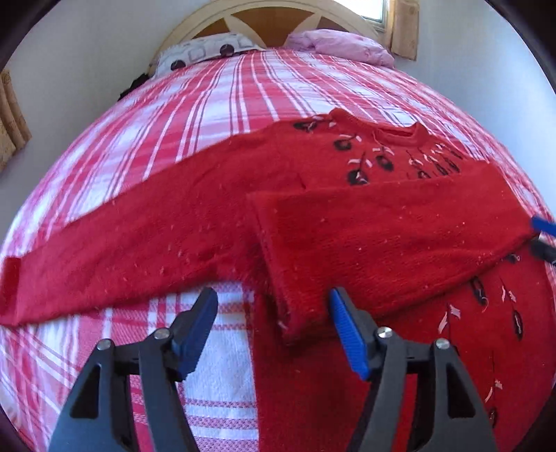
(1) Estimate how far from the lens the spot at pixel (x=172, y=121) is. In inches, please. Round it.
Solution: 10 inches.
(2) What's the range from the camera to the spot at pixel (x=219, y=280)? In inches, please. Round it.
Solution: 5 inches.
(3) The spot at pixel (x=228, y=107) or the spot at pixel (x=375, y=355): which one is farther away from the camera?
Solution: The spot at pixel (x=228, y=107).
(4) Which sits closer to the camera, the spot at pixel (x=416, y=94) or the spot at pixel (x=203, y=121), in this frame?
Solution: The spot at pixel (x=203, y=121).
